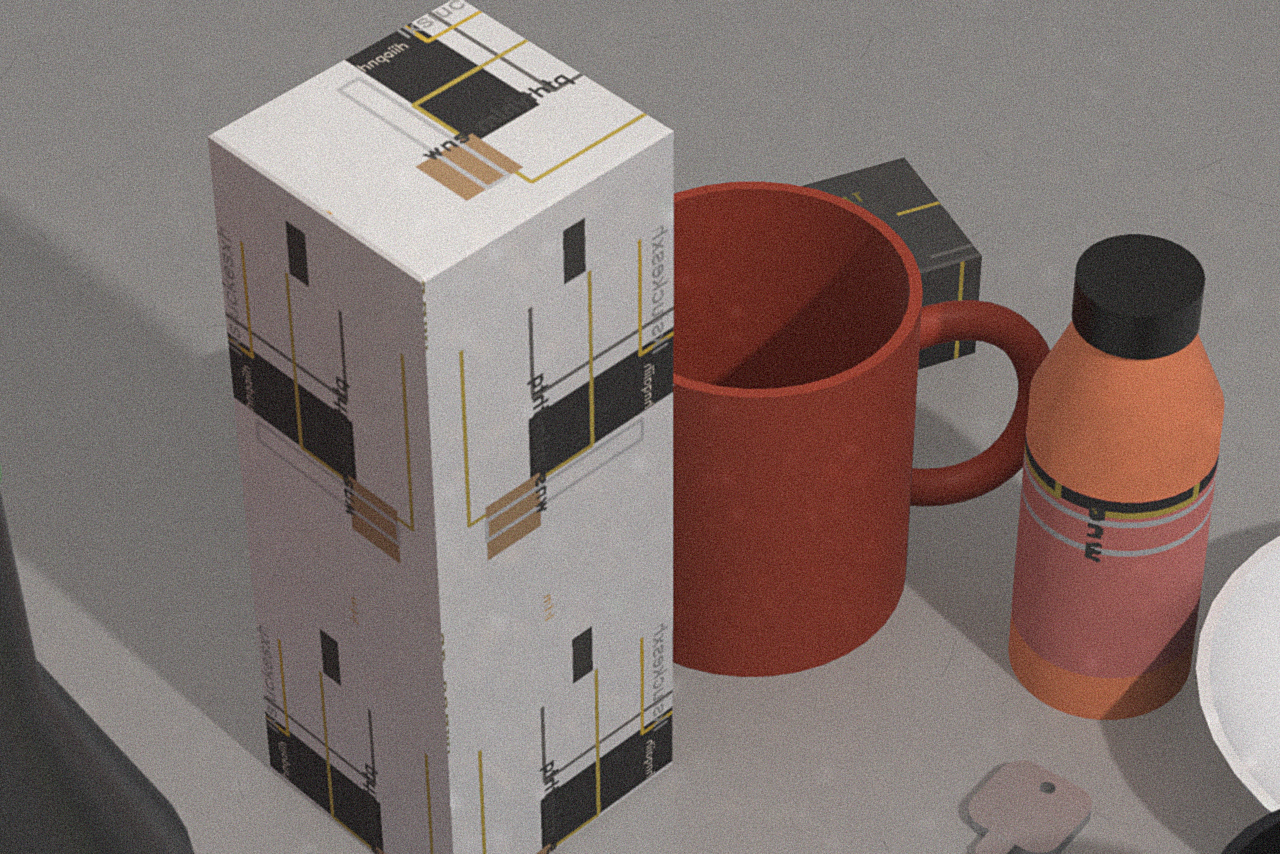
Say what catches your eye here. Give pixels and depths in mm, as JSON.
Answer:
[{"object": "mug", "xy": [813, 454], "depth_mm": 928}, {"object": "box", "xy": [455, 435], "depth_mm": 819}]

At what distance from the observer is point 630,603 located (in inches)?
35.52

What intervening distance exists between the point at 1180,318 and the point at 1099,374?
0.95 inches

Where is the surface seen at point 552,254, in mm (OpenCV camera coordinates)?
(-18, -36, 812)

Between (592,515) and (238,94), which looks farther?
(238,94)

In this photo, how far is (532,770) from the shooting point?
90.7 centimetres

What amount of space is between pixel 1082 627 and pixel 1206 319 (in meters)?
0.16

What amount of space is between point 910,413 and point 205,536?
0.19 meters

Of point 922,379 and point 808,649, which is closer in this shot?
point 808,649

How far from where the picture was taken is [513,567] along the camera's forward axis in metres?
0.86

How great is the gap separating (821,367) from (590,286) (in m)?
0.19

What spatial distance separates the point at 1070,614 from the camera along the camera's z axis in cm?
94.4

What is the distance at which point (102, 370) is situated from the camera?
1.06 metres

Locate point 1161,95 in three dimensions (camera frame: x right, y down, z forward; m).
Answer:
(0.155, -0.099, 1.154)

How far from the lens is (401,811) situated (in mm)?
910

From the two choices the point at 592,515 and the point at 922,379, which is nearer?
the point at 592,515

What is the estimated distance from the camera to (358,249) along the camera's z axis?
79.7cm

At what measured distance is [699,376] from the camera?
101.0cm
